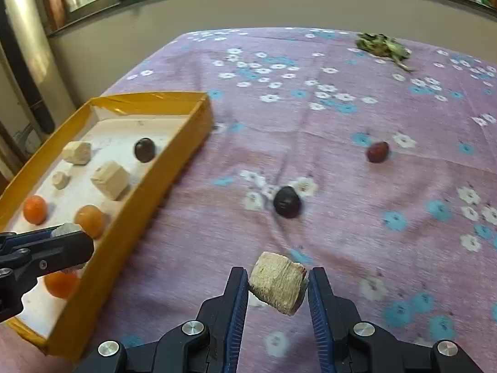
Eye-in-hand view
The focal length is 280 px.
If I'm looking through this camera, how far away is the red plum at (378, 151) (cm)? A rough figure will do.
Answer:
Measured from the camera, the red plum at (378, 151) is 26 cm away.
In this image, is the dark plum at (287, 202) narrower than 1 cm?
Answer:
No
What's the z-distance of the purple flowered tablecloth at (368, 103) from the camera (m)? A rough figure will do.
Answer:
The camera sees the purple flowered tablecloth at (368, 103) at a depth of 0.34 m.
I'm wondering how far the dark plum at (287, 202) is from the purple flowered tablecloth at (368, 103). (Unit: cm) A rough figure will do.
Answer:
The 3D distance between the purple flowered tablecloth at (368, 103) and the dark plum at (287, 202) comes to 21 cm.
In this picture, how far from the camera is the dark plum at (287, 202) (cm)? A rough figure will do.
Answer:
The dark plum at (287, 202) sits 23 cm from the camera.
